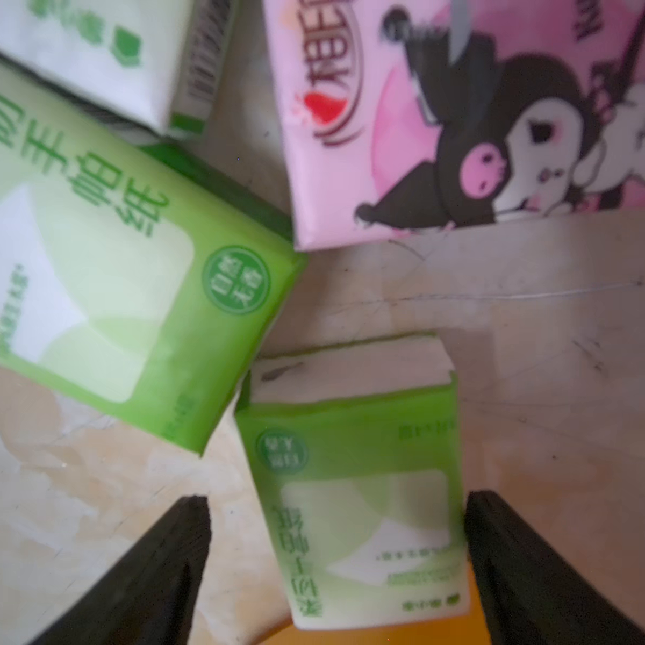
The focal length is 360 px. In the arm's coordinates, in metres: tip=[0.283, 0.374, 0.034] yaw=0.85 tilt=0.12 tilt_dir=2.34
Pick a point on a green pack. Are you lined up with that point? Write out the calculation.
Green pack: pixel (356, 502)
Spot straight below the gripper: (333, 524)
Offset right in the image ≈ 0.006 m
Offset up in the image ≈ 0.012 m
Image right, in the arm's axes = (cos(yaw), sin(yaw)) = (cos(0.85), sin(0.85)) = (0.660, 0.751)
Image up, in the arm's axes = (-sin(yaw), cos(yaw)) = (-0.751, 0.660)
Move = offset right * image right + offset up * image up = 0.006 * (0.660, 0.751) + 0.012 * (-0.751, 0.660) = (-0.005, 0.012) m
Target = tip + move = (0.283, 0.374) + (-0.005, 0.012) = (0.278, 0.386) m
Distance to move = sqrt((-0.005)^2 + 0.012^2) = 0.013 m
Lined up (within 0.02 m)? 0.013 < 0.02, so yes
